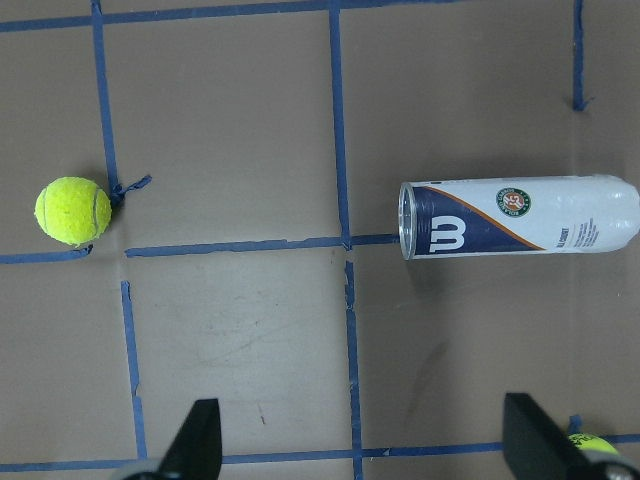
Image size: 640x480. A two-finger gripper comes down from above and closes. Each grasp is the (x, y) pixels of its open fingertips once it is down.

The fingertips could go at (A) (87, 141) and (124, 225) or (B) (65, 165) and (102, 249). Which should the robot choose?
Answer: B

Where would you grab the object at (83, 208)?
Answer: [[71, 167], [83, 252]]

